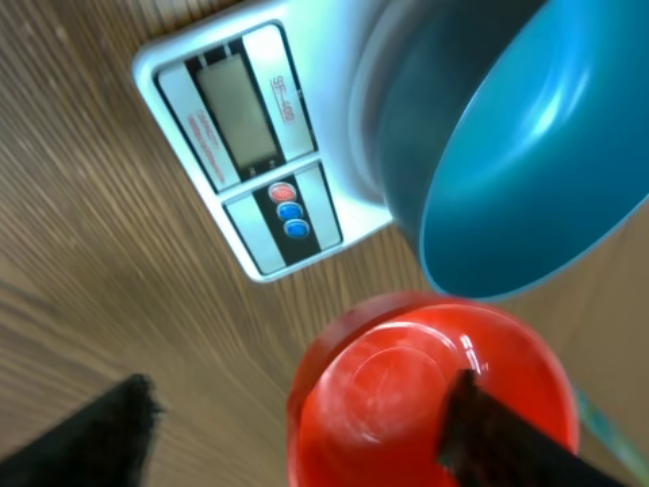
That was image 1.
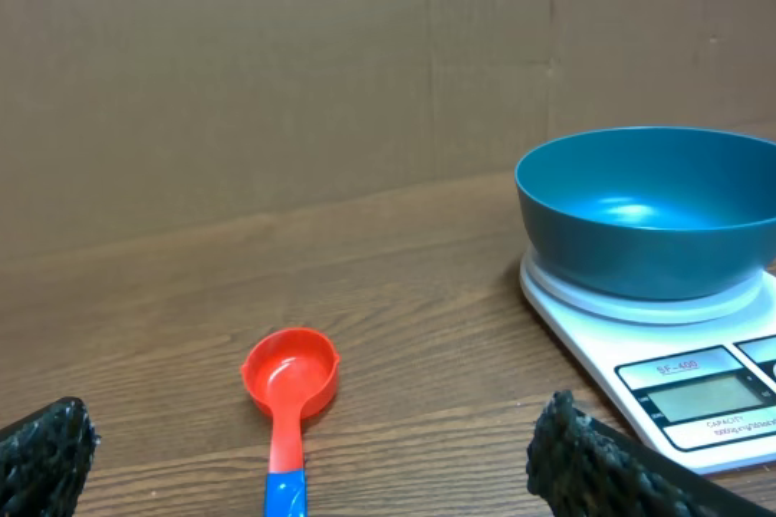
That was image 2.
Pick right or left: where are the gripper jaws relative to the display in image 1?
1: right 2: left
1: right
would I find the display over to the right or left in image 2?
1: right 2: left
1: right
